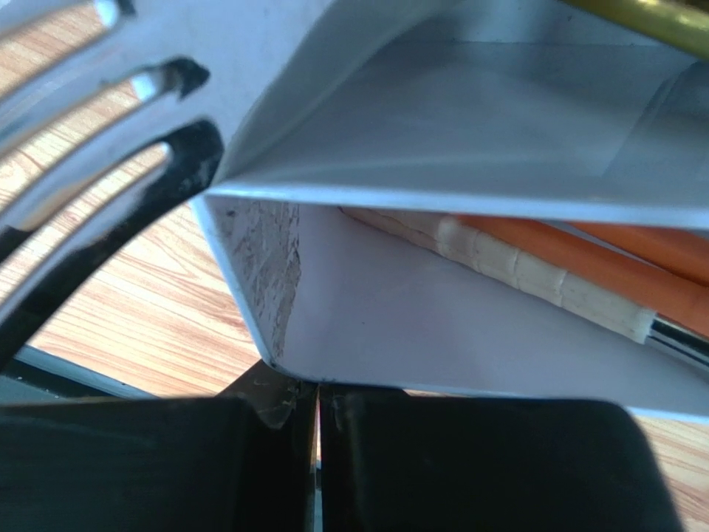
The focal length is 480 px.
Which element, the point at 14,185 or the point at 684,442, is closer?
the point at 14,185

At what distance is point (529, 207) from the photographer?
0.223ft

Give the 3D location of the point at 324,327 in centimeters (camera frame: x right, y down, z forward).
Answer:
(-0.7, 1.4, 10.9)

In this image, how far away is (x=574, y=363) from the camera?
0.105 metres

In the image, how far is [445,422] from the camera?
0.033 meters

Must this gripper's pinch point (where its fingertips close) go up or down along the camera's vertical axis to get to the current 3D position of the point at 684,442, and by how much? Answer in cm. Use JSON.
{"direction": "down", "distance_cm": 5.1}

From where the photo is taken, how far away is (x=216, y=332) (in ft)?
0.587

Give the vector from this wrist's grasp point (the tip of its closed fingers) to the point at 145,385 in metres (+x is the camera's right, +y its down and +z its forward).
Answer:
(-0.079, 0.035, 0.050)

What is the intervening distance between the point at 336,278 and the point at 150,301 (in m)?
0.090

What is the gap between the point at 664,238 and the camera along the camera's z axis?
0.093m

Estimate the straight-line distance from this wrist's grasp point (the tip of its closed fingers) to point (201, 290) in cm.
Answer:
4.9

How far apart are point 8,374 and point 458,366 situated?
206mm

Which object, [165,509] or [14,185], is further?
[14,185]

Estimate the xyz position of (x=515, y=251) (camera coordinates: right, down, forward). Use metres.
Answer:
(0.036, -0.003, 0.108)

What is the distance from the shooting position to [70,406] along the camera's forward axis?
0.032m

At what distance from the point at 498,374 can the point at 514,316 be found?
0.60 inches

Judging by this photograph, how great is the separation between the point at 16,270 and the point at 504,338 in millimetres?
175

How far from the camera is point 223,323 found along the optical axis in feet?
0.578

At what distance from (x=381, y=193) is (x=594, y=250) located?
5.6 cm

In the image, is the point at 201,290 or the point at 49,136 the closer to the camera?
the point at 49,136

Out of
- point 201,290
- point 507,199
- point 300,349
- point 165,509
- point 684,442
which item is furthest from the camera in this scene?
point 684,442

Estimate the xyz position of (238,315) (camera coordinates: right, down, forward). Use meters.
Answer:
(-0.043, 0.018, 0.173)

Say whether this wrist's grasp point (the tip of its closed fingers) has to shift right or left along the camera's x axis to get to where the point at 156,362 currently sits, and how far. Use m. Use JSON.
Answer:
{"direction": "left", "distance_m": 0.071}

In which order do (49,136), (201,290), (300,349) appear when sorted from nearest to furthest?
(300,349) → (49,136) → (201,290)

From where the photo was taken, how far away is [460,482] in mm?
31

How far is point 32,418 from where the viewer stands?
31mm

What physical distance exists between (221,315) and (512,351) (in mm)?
107
